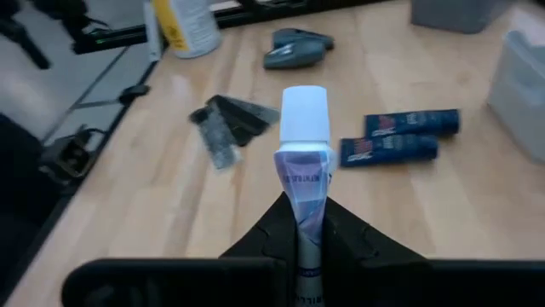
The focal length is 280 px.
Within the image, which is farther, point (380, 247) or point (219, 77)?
point (219, 77)

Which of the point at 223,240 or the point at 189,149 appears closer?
the point at 223,240

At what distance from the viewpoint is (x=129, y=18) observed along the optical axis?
2.624ft

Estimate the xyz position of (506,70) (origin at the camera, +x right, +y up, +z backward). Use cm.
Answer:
(24.9, 9.1, -29.1)

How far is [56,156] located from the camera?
1.135 feet

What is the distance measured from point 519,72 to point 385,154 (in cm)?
15.2

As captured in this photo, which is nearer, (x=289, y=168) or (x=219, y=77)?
(x=289, y=168)

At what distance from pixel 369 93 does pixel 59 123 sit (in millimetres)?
2502

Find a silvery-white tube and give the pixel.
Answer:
[304, 174]

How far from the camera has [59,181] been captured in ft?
1.190

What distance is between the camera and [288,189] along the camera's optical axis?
8.6cm

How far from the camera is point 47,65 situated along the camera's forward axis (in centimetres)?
62.4

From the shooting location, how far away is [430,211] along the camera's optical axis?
0.259 meters

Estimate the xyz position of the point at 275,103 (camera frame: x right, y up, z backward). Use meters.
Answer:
(0.002, 0.078, -0.419)

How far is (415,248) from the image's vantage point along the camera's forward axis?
23.8cm

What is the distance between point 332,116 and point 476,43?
275 millimetres

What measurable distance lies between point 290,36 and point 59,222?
1.421ft

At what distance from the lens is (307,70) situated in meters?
0.466
